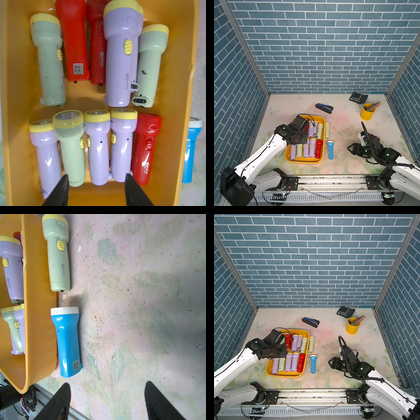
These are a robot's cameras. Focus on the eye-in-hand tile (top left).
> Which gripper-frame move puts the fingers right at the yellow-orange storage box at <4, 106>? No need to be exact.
11 cm left, 3 cm up and 6 cm forward in the gripper frame.
